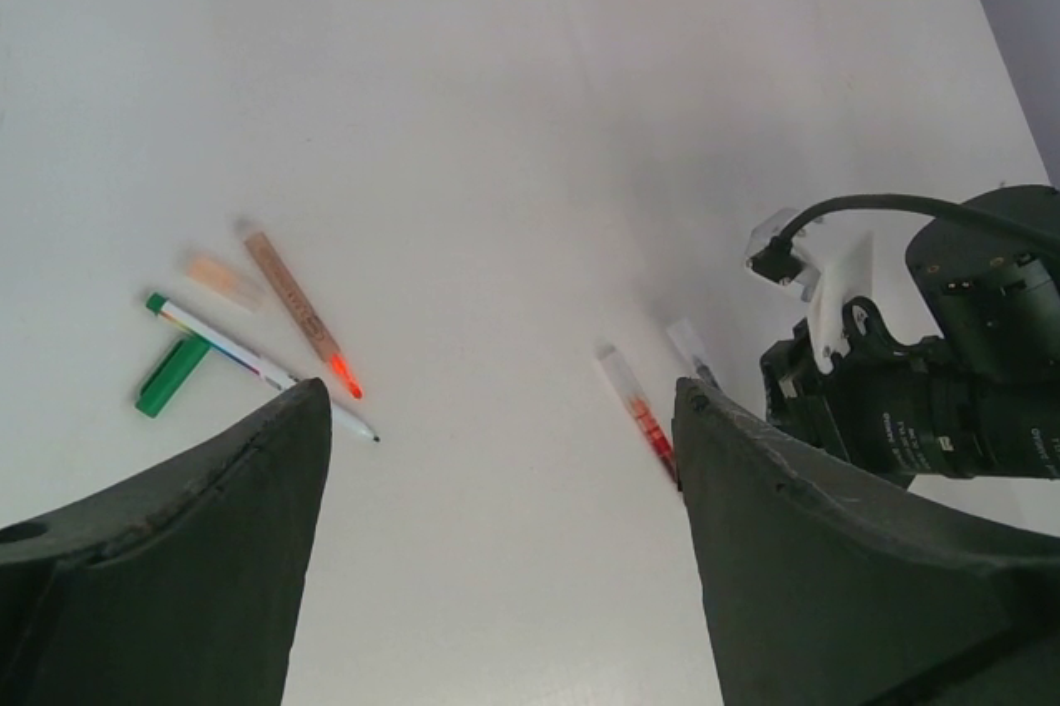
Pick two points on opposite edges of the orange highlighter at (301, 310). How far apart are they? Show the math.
Physical span ≈ 10.4 cm
Opposite edges: (250, 232), (358, 397)
Apparent span = sqrt((358 - 250)^2 + (397 - 232)^2) = 197 px
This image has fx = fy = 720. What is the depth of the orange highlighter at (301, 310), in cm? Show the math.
Distance from the camera = focal length * physical span / apparent span = 720 * 10.4 / 197 = 38.0 cm
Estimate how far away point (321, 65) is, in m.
0.420
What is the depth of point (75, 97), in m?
0.366
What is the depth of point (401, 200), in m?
0.415
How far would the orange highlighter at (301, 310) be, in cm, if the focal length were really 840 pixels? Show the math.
Distance from the camera = focal length * physical span / apparent span = 840 * 10.4 / 197 = 44.3 cm
